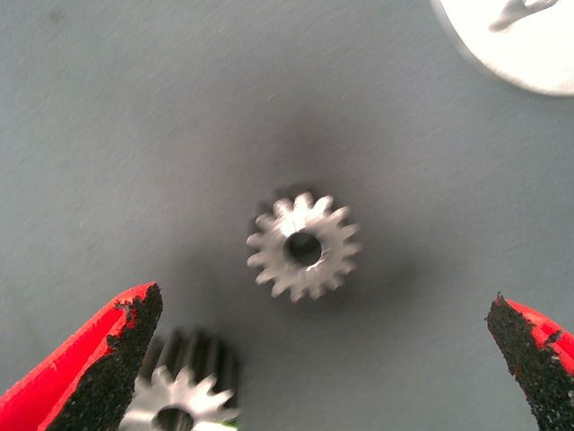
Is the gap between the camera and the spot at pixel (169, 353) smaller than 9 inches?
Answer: yep
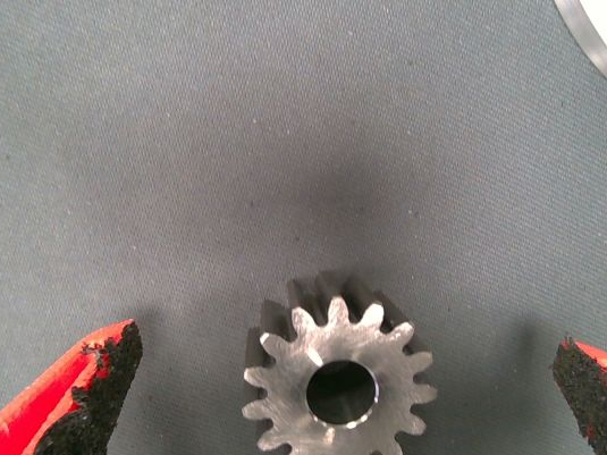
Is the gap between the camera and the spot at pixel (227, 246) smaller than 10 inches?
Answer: yep
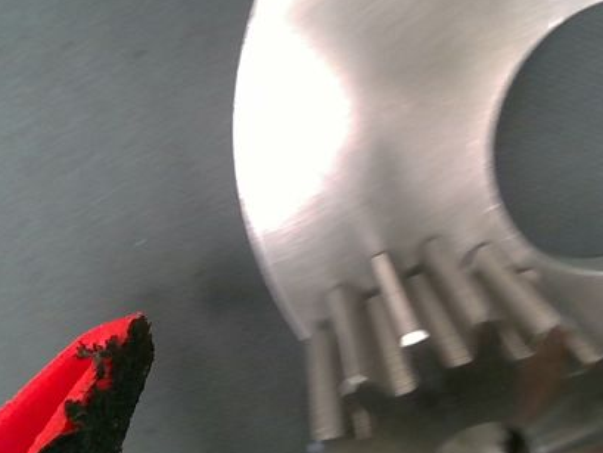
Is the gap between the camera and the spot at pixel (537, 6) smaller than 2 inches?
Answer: nope
